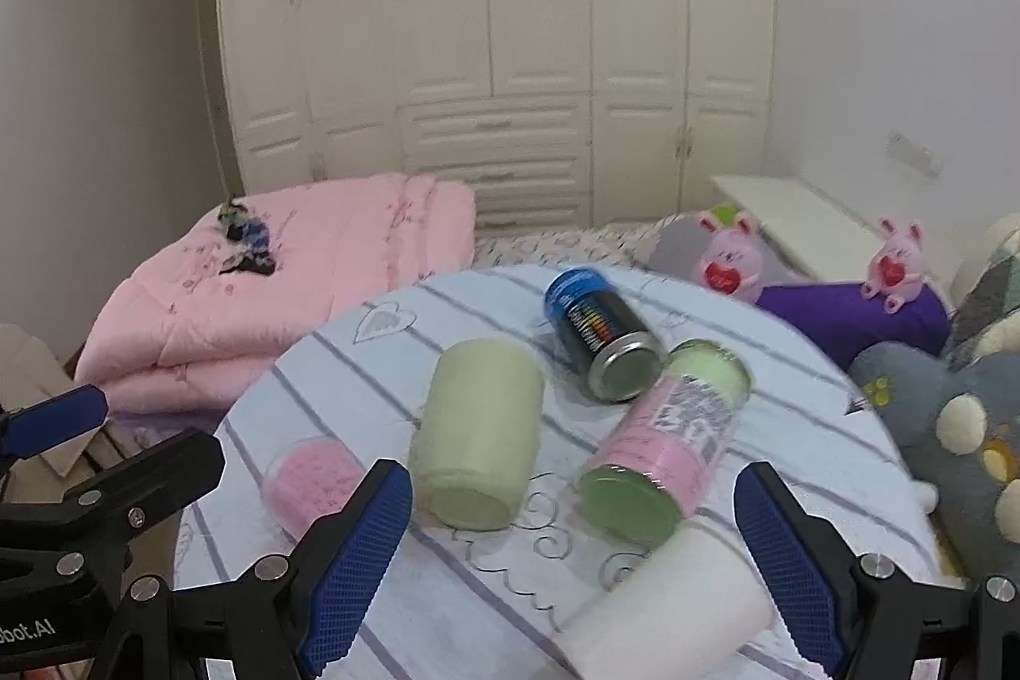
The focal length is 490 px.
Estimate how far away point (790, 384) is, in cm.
38.4
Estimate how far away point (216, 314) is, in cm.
77.4
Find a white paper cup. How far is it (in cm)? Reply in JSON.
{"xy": [671, 615], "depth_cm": 18.1}
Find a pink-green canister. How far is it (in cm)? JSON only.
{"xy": [667, 440], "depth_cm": 25.7}
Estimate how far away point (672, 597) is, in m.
0.19
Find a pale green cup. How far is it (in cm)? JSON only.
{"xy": [481, 432], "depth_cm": 27.2}
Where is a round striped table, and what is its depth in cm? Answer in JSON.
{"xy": [461, 654], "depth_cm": 21.2}
